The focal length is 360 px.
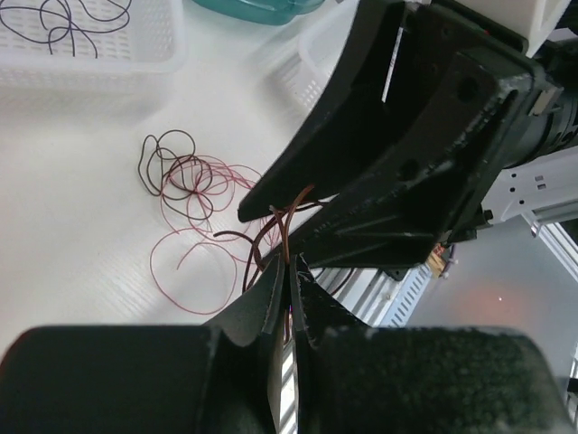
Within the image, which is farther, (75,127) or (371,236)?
(75,127)

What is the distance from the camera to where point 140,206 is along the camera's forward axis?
0.417 metres

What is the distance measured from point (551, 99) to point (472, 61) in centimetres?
4.0

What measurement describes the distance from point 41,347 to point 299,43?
1.610 feet

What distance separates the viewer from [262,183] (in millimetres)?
179

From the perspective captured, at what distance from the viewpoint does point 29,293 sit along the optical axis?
1.146ft

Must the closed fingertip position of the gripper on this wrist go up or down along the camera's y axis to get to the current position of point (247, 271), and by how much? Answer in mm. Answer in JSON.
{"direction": "down", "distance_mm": 45}

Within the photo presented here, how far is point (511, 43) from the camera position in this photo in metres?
0.130

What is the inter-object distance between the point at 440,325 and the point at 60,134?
0.596 m

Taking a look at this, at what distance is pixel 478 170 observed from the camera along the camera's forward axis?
0.452 ft

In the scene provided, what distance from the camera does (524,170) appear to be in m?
0.428

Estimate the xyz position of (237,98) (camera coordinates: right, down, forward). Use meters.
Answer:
(-0.078, -0.180, 0.512)

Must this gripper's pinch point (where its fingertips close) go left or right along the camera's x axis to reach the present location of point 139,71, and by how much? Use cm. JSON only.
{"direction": "left", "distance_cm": 14.8}

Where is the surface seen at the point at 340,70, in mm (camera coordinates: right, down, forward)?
(22, -68, 158)

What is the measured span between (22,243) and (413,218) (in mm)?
382

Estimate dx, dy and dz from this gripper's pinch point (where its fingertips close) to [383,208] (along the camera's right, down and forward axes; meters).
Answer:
(0.044, -0.024, 0.016)

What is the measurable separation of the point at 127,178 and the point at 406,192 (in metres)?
0.357

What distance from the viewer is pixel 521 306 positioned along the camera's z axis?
0.672 m

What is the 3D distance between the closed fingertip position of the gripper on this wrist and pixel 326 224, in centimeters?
2.5

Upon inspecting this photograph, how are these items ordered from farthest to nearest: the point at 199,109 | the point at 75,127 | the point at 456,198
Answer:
the point at 199,109
the point at 75,127
the point at 456,198

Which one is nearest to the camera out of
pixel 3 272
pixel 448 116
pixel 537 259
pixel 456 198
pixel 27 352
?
pixel 27 352

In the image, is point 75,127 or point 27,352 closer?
point 27,352

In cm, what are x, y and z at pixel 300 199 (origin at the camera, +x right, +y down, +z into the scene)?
(0.4, -1.2, 18.6)

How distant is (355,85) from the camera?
155mm

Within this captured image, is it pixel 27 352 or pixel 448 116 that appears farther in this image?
pixel 448 116

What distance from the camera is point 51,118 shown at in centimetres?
39.6

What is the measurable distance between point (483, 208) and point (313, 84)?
10.88 inches
